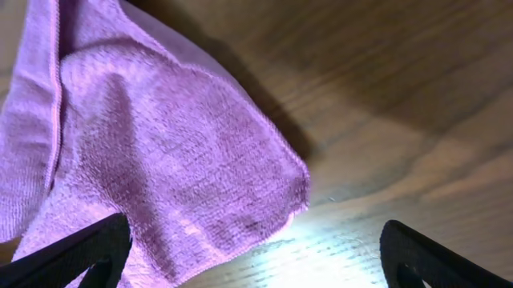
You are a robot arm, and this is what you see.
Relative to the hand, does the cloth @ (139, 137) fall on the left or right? left
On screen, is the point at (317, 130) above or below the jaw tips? above
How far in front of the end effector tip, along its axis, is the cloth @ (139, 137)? 9.9 centimetres
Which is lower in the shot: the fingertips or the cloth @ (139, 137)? the fingertips
